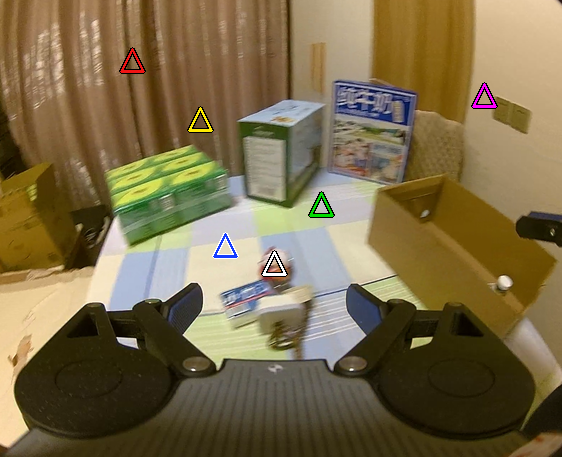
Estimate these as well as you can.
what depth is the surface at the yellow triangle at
1383 millimetres
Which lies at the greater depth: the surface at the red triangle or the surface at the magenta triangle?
The surface at the red triangle
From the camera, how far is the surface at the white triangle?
413 millimetres
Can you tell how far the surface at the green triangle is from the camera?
656 millimetres
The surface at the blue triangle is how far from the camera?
536 millimetres
